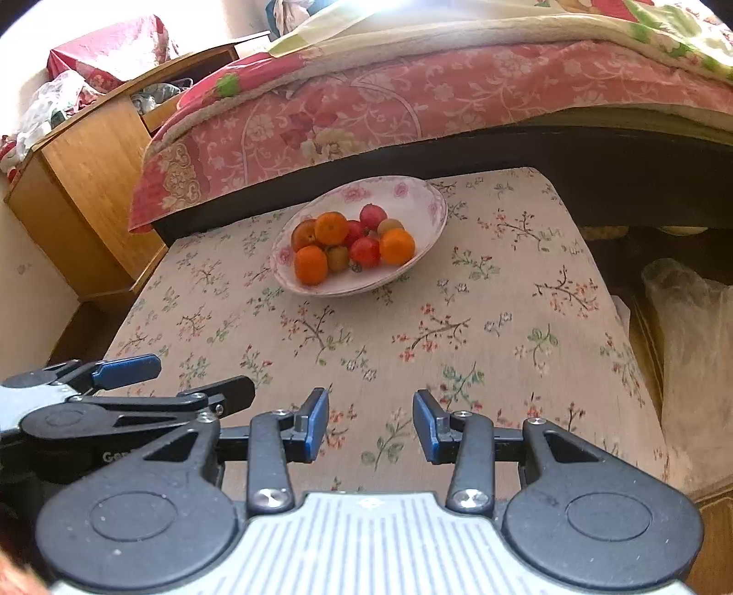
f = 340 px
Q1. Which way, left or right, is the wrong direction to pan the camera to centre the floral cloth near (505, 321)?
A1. Left

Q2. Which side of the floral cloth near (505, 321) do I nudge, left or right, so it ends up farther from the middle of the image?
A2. Left

